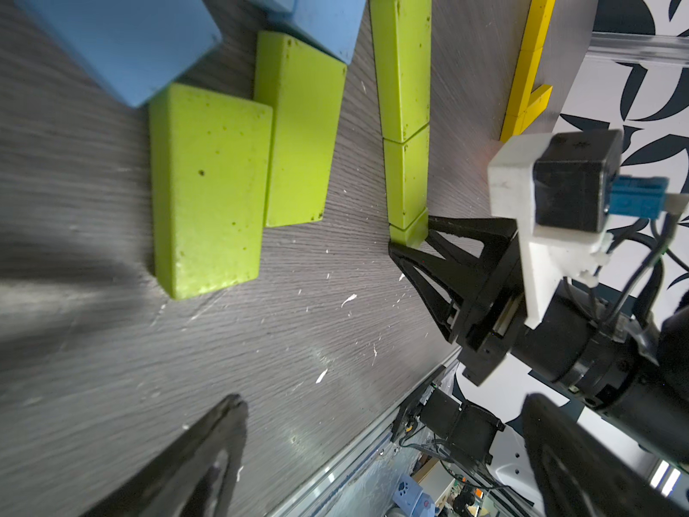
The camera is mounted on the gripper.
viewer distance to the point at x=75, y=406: 10.5 centimeters
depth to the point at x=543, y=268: 13.3 centimeters
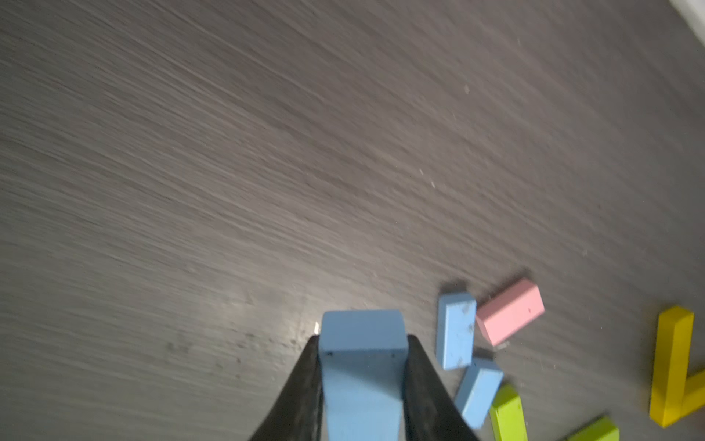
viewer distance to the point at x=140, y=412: 18.2 centimeters
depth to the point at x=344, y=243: 19.1 centimeters
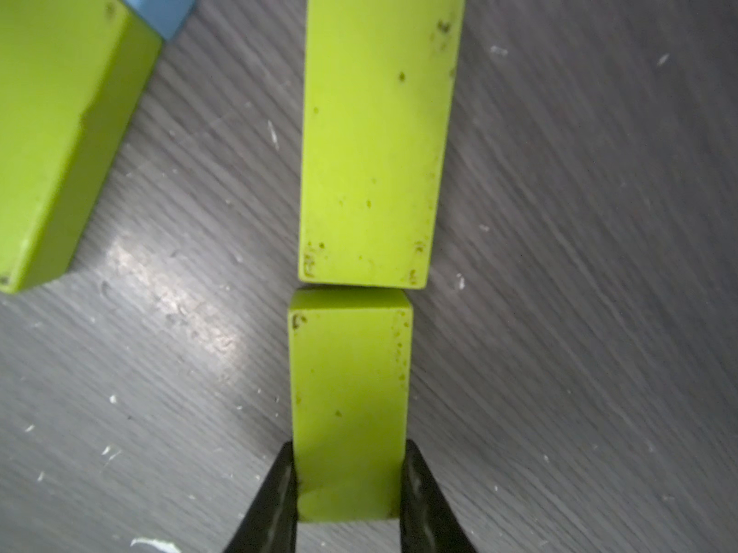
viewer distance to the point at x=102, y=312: 7.9 centimeters
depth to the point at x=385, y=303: 7.2 centimeters
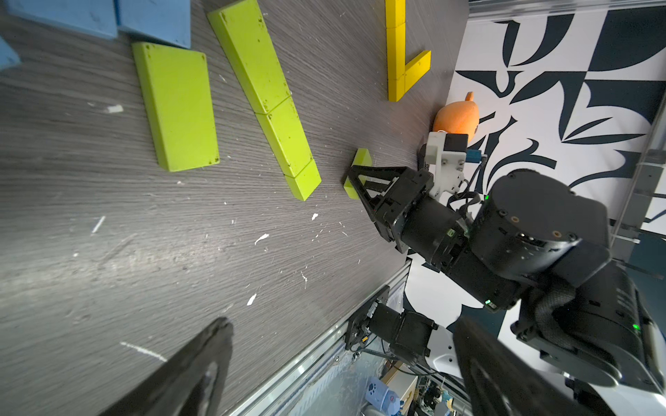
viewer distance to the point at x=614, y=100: 52.9 centimeters
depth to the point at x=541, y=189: 15.2 centimeters
